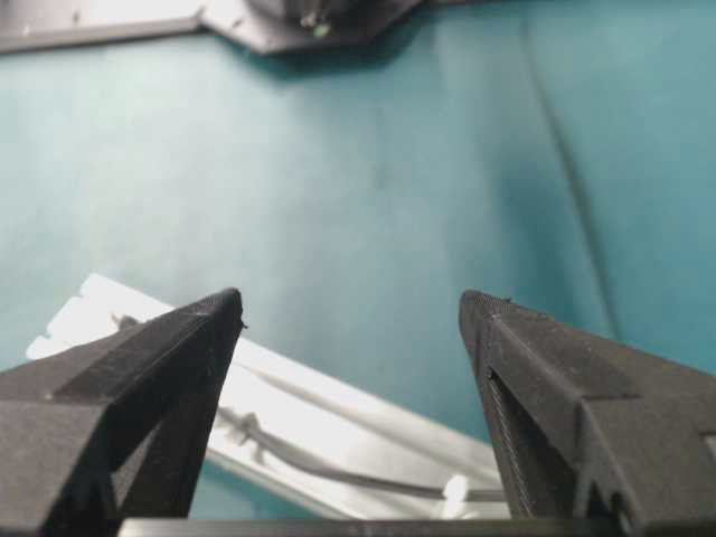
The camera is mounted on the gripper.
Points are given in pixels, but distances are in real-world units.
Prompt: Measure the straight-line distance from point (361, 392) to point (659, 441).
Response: about 32.7 centimeters

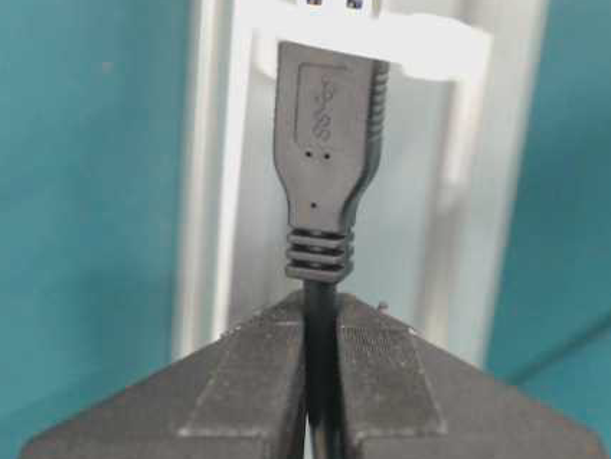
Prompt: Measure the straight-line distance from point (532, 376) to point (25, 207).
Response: about 13.3 centimeters

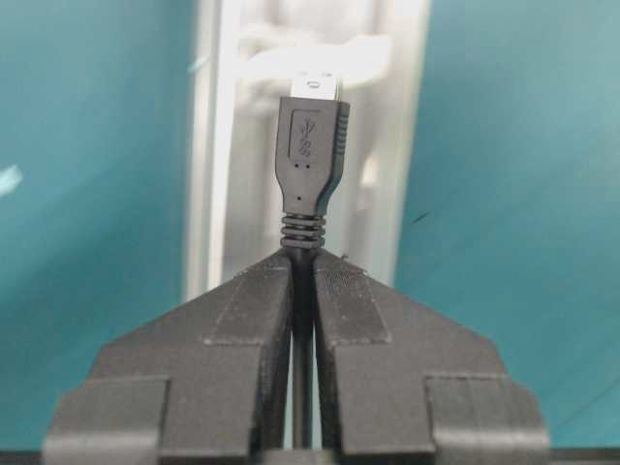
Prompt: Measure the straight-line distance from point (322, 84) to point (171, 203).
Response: about 6.4 centimeters

